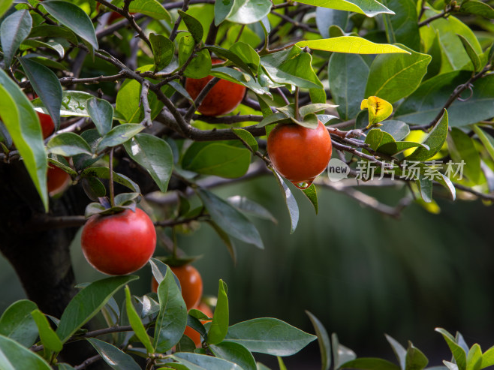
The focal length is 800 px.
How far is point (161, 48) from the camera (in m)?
0.352
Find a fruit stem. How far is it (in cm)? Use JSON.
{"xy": [111, 177], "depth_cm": 32.9}
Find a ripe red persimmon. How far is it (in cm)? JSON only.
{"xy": [118, 242], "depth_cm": 32.9}
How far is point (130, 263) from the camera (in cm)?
33.4
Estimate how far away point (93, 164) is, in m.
0.350
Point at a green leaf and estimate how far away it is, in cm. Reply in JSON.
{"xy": [13, 116], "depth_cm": 26.0}
